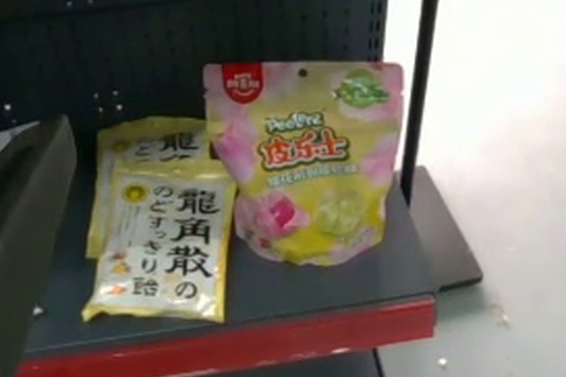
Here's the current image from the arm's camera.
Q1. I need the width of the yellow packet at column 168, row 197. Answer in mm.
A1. I'd put it at 120 millimeters.

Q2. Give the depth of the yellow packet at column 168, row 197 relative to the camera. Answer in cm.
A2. It's 72.8 centimeters away.

